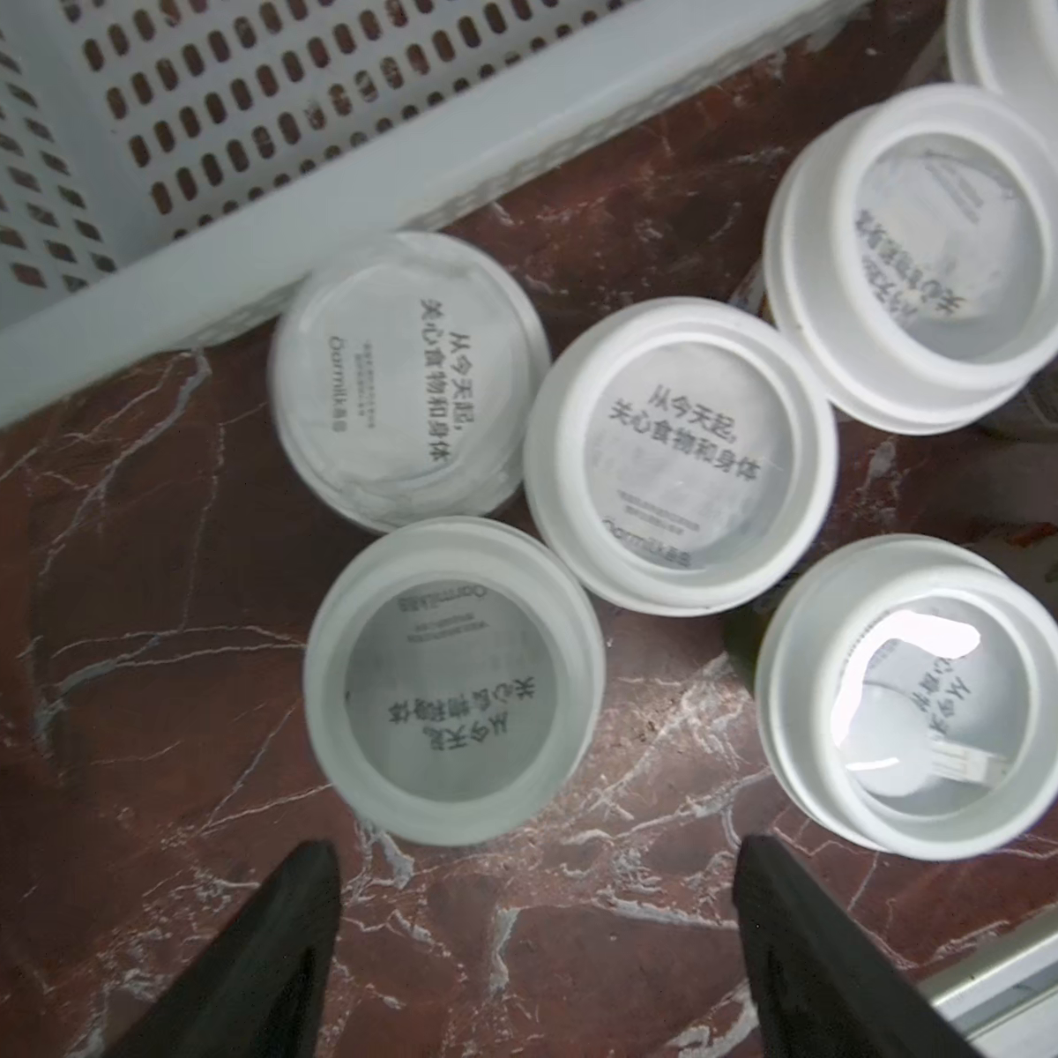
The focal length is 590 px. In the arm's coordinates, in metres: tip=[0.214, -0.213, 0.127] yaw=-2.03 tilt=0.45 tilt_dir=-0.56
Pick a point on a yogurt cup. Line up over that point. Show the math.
Yogurt cup: pixel (458, 655)
Where the gripper would land: (527, 757)
Offset right in the picture ≈ -0.017 m
Offset up in the picture ≈ 0.021 m
Picture right, in the arm's axes = (cos(yaw), sin(yaw)) = (cos(-2.03), sin(-2.03)) = (-0.443, -0.896)
Picture up, in the arm's axes = (-sin(yaw), cos(yaw)) = (0.896, -0.443)
Move = offset right × picture right + offset up × picture up = -0.017 × (-0.443, -0.896) + 0.021 × (0.896, -0.443) = (0.026, 0.006) m
New position = tip + move = (0.214, -0.213) + (0.026, 0.006) = (0.240, -0.207) m
Length of the move = √(0.026² + 0.006²) = 0.027 m
Already lined up (within 0.02 m)? 0.027 ≥ 0.02, so no
